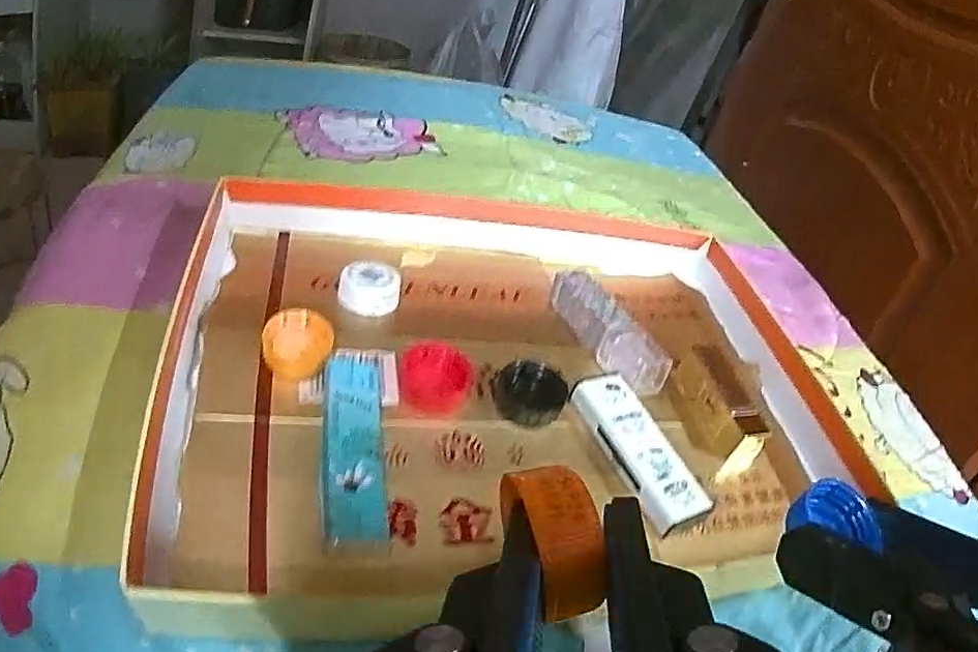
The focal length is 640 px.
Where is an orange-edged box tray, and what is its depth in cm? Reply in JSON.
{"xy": [171, 354], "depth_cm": 20.0}
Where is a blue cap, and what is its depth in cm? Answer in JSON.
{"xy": [834, 508], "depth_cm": 16.8}
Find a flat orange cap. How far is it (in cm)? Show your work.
Location: (557, 505)
Edge pixels: (539, 466), (576, 617)
Size in pixels = sqrt((576 - 539)^2 + (617 - 466)^2) = 155 px
Actual size ≈ 3.0 cm
Depth = focal length * actual size / size in pixels = 640 * 3.0 / 155 = 12.4 cm
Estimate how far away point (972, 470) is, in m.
0.612
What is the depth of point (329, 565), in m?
0.192
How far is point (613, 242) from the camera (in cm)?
38.4
